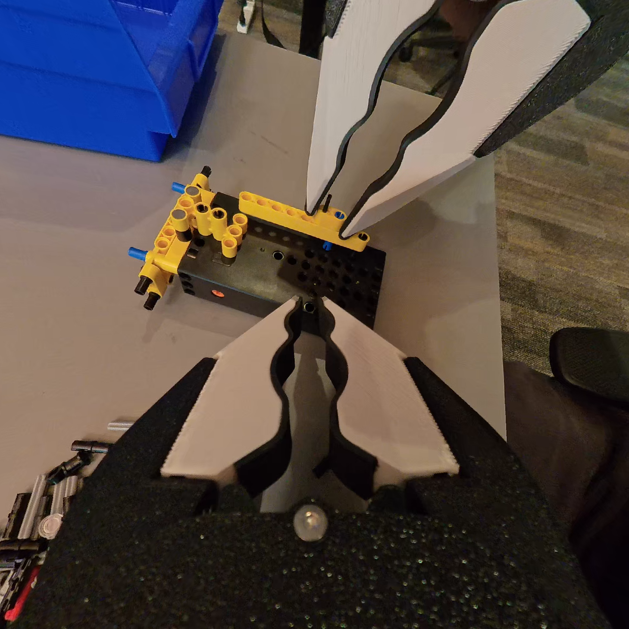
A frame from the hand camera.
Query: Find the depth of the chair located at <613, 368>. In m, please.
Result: 0.312 metres
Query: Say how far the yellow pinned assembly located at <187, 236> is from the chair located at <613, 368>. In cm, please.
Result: 41.9 centimetres
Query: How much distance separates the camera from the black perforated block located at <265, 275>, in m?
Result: 0.159 metres
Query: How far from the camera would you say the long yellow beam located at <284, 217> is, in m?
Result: 0.160 metres
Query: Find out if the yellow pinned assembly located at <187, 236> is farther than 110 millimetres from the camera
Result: Yes
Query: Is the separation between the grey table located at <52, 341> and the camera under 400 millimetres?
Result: Yes
